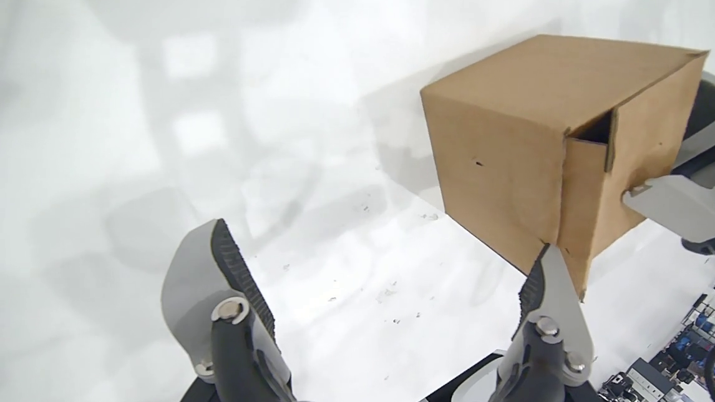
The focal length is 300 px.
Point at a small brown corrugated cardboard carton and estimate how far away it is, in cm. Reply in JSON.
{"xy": [541, 132], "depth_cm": 10.1}
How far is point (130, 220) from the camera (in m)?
0.113
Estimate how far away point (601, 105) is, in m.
0.097
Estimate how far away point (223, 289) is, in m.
0.078
